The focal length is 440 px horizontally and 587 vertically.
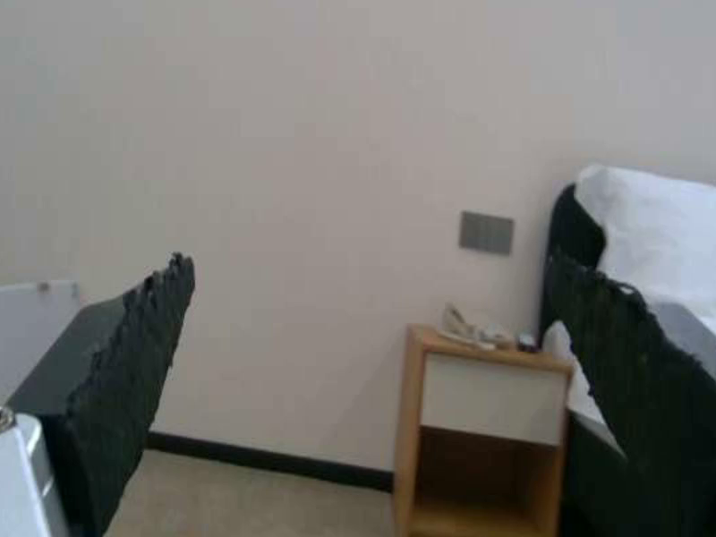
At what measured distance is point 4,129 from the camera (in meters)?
1.374

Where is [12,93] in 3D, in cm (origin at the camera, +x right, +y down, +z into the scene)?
(-113.4, -43.1, 136.9)

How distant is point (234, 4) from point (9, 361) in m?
1.014

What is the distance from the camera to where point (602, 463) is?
39.08 inches

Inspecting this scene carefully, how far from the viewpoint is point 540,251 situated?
4.734ft

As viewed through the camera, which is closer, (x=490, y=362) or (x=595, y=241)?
(x=490, y=362)

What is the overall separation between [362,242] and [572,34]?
0.819 meters

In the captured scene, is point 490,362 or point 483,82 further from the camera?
point 483,82

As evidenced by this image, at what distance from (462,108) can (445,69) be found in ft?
0.356

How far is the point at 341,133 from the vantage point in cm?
140.6

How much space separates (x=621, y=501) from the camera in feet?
3.035

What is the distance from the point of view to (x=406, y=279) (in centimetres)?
143.3

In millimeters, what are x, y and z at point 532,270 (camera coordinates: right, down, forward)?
(572, 6, 1447)

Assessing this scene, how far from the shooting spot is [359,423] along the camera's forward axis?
4.715 ft

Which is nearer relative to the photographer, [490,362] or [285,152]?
[490,362]

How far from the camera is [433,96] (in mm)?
1406

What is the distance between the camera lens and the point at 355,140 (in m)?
1.409

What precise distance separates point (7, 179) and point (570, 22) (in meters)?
1.861

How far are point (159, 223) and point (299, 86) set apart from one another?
568 mm

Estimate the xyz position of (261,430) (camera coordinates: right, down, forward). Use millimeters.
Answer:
(-321, 406, 1425)

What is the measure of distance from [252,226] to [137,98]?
1.601 feet
